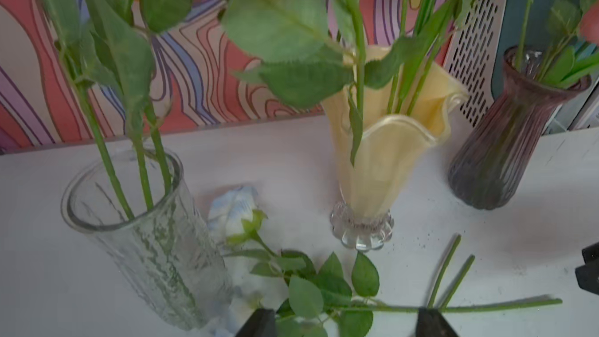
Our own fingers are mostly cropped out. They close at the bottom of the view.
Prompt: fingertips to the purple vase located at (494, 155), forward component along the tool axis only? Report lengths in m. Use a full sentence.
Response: Looking down the gripper's axis, the fingertips are behind the purple vase located at (494, 155) by 0.316 meters.

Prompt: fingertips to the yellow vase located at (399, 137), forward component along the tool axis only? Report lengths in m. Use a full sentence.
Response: Looking down the gripper's axis, the fingertips are behind the yellow vase located at (399, 137) by 0.170 meters.

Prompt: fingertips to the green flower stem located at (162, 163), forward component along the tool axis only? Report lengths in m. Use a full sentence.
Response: Looking down the gripper's axis, the fingertips are behind the green flower stem located at (162, 163) by 0.143 meters.

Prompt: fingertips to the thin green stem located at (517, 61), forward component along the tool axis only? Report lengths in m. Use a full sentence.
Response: Looking down the gripper's axis, the fingertips are behind the thin green stem located at (517, 61) by 0.316 meters.

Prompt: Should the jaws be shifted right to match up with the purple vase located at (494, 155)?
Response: Yes

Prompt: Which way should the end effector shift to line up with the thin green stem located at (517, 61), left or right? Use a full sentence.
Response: The thin green stem located at (517, 61) is positioned to the gripper's right.

